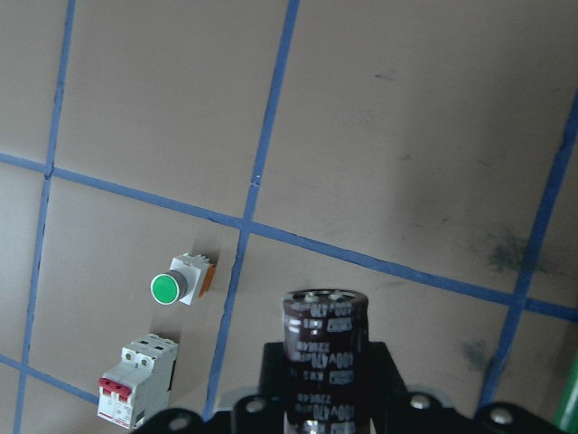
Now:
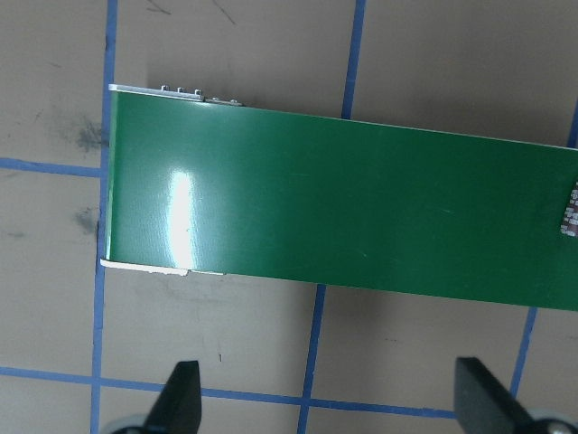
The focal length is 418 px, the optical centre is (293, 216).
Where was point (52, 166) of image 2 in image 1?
[449, 282]
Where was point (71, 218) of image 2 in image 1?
[458, 347]
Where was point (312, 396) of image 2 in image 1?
out of view
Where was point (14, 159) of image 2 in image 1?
[403, 266]
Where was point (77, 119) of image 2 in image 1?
[496, 231]
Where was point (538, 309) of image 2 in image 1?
out of view
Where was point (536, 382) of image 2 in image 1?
out of view
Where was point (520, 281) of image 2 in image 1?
out of view
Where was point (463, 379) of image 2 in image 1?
on the gripper
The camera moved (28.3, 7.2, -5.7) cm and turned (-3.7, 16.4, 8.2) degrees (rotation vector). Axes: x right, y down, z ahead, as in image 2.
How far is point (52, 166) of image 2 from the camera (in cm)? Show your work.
Same point in image 1: (449, 282)
Lens distortion: small
Without the rotation = (449, 282) rotated by (3.7, -16.4, -8.2) degrees = (328, 238)
Parallax in x = 328 - 52 = 276 px
Pixels from centre = 328 - 293 = 35 px
Depth = (focal length × move right - pixels from centre × move ahead) / parallax = (418 × 28.3 - 35 × (-5.7)) / 276 = (11829.4 - (-199.5)) / 276 = 12028.9 / 276 = 43.6 cm
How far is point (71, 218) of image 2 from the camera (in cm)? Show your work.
Same point in image 1: (458, 347)
Lens distortion: small
Without the rotation = (458, 347) rotated by (3.7, -16.4, -8.2) degrees = (343, 295)
Parallax in x = 343 - 71 = 272 px
Pixels from centre = 343 - 293 = 50 px
Depth = (focal length × move right - pixels from centre × move ahead) / parallax = (418 × 28.3 - 50 × (-5.7)) / 272 = (11829.4 - (-285)) / 272 = 12114.4 / 272 = 44.5 cm
